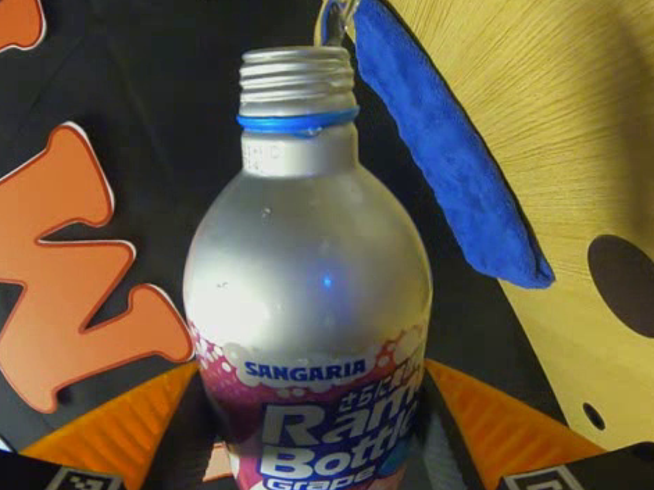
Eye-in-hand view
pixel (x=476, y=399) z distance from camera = 11.8 cm
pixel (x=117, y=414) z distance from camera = 10.6 cm
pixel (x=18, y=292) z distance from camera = 50.7 cm
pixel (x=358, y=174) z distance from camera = 10.0 cm
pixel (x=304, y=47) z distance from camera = 8.6 cm
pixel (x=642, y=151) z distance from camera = 17.0 cm
